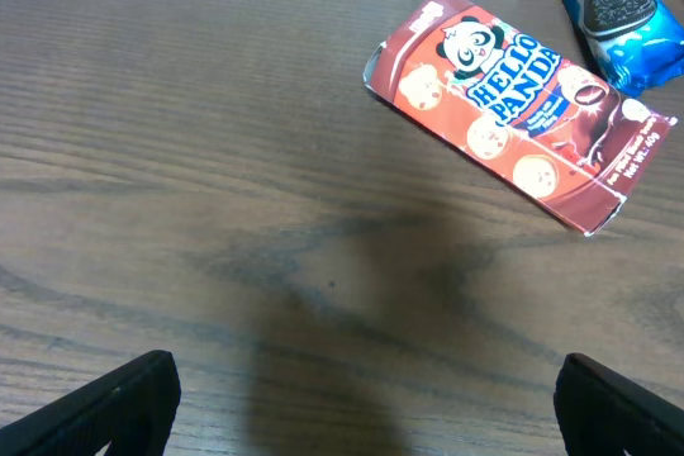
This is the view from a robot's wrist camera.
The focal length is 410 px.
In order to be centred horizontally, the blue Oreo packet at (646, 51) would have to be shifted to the left.
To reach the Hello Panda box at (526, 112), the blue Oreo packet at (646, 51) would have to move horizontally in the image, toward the left.
